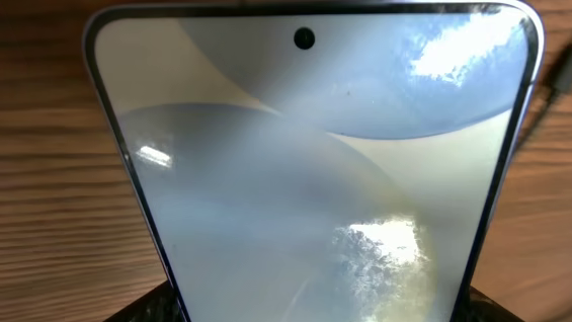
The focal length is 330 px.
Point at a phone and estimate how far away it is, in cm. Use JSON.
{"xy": [316, 119], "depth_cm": 5.8}
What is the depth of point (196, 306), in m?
0.08
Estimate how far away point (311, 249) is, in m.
0.07
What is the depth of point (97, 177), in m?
0.12
